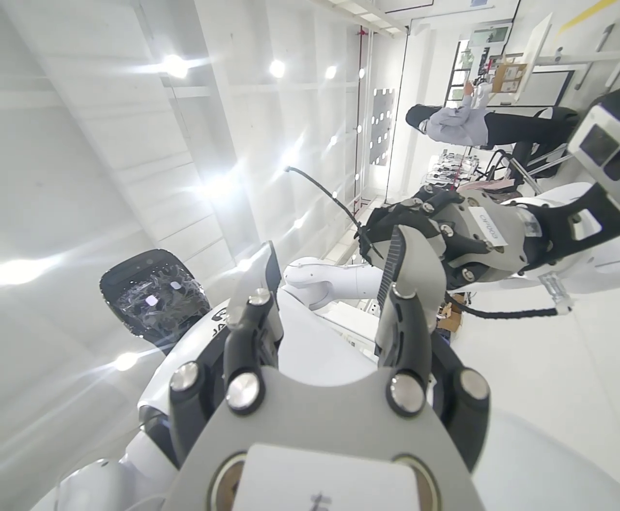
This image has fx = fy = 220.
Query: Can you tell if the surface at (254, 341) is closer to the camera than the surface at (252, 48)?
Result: Yes
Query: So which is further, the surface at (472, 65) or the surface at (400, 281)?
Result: The surface at (472, 65)
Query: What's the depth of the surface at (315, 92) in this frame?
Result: 4.82 metres
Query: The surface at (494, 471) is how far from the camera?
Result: 0.23 metres
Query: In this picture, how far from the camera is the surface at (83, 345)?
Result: 2.98 metres
